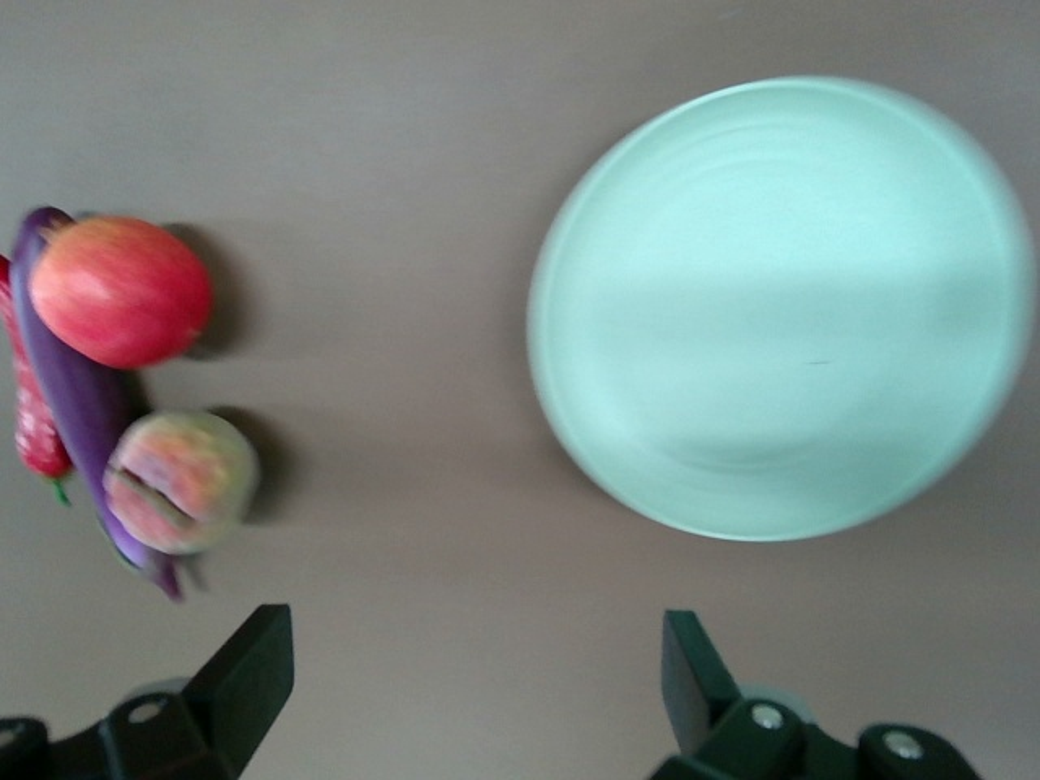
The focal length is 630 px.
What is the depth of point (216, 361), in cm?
38.0
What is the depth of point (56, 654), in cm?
46.4
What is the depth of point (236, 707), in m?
0.12
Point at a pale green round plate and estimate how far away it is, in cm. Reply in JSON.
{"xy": [782, 309], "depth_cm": 32.1}
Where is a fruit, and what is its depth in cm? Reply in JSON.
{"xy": [121, 288], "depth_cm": 30.4}
